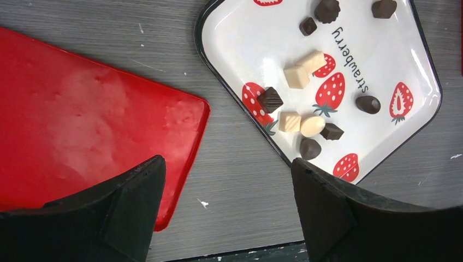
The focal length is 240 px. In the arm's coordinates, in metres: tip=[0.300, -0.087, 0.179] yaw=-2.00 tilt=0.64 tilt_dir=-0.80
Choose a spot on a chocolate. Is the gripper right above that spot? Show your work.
Chocolate: at (269, 99)
Where the gripper would land: (195, 112)
Error right in the image ~ 0.093 m
Error up in the image ~ 0.015 m
Image right, in the arm's axes = (cos(yaw), sin(yaw)) = (cos(-2.00), sin(-2.00)) = (-0.416, -0.909)
Image up, in the arm's axes = (-sin(yaw), cos(yaw)) = (0.909, -0.416)
Move = error right * image right + error up * image up = 0.093 * (-0.416, -0.909) + 0.015 * (0.909, -0.416) = (-0.025, -0.091) m
Goal = tip + move = (0.300, -0.087) + (-0.025, -0.091) = (0.275, -0.178) m
Distance to move = sqrt((-0.025)**2 + (-0.091)**2) = 0.094 m
Lined up (within 0.02 m)? 0.094 >= 0.02, so no
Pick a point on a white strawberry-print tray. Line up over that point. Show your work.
White strawberry-print tray: at (253, 43)
Where the gripper would land: (195, 112)
Error right in the image ~ 0.073 m
Error up in the image ~ 0.084 m
Image right, in the arm's axes = (cos(yaw), sin(yaw)) = (cos(-2.00), sin(-2.00)) = (-0.416, -0.909)
Image up, in the arm's axes = (-sin(yaw), cos(yaw)) = (0.909, -0.416)
Move = error right * image right + error up * image up = 0.073 * (-0.416, -0.909) + 0.084 * (0.909, -0.416) = (0.046, -0.101) m
Goal = tip + move = (0.300, -0.087) + (0.046, -0.101) = (0.346, -0.188) m
Distance to move = sqrt(0.046**2 + (-0.101)**2) = 0.111 m
Lined up already (within 0.02 m)? 0.111 >= 0.02, so no
